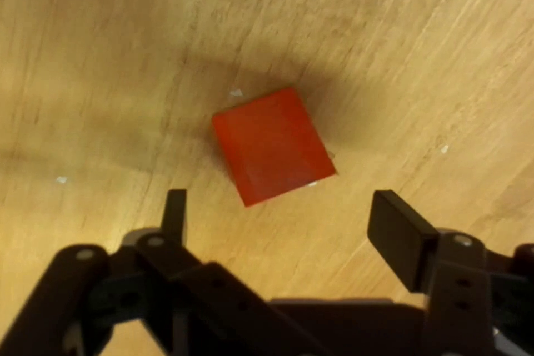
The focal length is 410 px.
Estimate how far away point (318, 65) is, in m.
0.181
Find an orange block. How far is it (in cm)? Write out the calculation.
Location: (277, 157)
Opposite edges: (255, 100), (290, 190)
Size in pixels = √((290 - 255)² + (190 - 100)²) = 97 px
Actual size ≈ 4.4 cm
Depth = focal length · actual size / size in pixels = 410 · 4.4 / 97 = 18.6 cm
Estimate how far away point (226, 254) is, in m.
0.245
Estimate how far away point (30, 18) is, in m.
0.146
